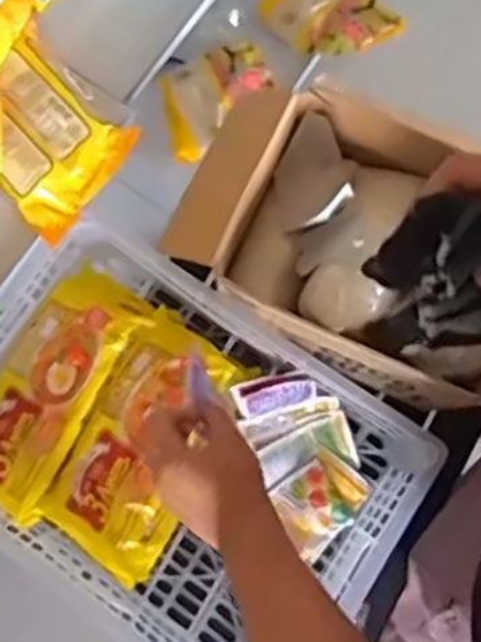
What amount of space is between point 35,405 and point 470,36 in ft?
6.440

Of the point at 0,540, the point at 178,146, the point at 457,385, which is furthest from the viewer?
the point at 178,146

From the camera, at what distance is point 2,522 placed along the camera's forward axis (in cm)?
81.1

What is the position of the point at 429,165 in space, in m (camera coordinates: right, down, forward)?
(0.188, -0.156, 0.783)

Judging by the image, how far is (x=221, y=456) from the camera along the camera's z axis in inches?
24.38

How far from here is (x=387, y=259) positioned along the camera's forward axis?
1.371 ft

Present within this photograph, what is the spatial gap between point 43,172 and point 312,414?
1.250 feet

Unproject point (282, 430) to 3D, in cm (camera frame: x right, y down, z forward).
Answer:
(4.3, 11.3, 87.5)

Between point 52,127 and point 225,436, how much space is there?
334mm

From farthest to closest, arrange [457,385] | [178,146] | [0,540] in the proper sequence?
[178,146] → [0,540] → [457,385]

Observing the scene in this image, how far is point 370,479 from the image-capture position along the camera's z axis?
2.970 ft

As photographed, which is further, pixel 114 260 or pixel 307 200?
pixel 114 260

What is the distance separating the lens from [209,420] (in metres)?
0.648

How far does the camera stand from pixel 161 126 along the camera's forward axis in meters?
1.264

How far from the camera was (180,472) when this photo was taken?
23.67 inches

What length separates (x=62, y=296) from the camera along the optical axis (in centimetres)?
86.4

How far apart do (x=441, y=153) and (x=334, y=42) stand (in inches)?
20.70

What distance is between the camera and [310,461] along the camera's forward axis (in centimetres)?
88.9

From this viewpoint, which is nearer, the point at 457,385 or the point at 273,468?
the point at 457,385

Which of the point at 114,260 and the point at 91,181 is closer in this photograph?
the point at 91,181

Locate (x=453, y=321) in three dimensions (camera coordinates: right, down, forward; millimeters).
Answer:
(109, -2, 418)

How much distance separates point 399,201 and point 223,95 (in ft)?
1.697

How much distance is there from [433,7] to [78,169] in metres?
1.851
